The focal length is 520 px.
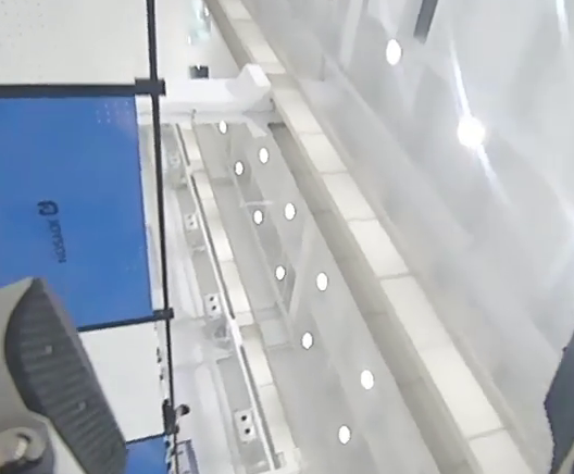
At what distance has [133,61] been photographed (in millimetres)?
2223

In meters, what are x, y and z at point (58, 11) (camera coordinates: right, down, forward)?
(-0.843, -0.829, 2.035)

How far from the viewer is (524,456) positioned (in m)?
5.13

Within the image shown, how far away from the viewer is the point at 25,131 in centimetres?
227.6

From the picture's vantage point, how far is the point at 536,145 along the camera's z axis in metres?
4.89

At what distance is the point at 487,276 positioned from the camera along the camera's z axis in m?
5.48

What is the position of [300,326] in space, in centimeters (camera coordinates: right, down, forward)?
(23.7, 144.1, 825.7)

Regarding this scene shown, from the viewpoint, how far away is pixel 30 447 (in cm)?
7.8

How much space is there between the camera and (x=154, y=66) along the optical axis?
7.416 feet

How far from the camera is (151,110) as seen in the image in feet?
7.81

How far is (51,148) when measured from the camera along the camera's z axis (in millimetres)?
2349
